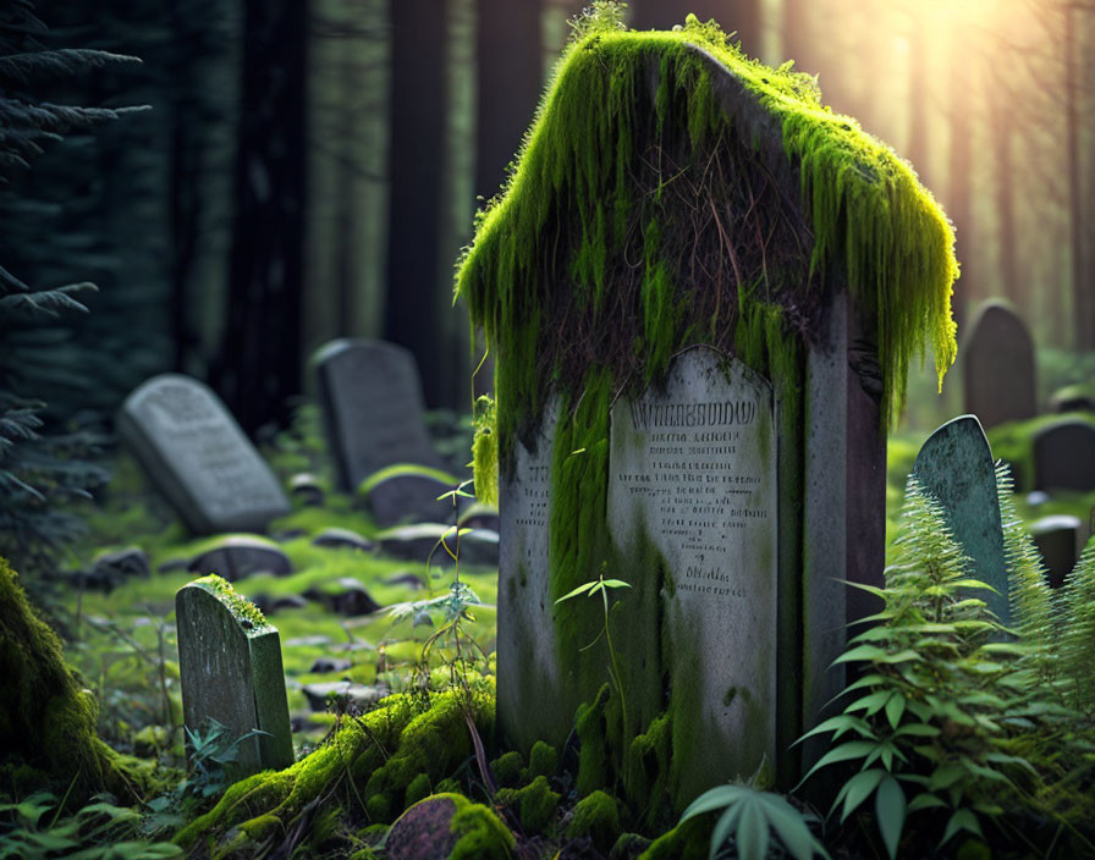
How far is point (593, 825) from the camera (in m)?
3.645
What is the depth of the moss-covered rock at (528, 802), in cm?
381.1
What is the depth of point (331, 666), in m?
6.293
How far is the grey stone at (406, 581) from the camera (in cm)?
859.4
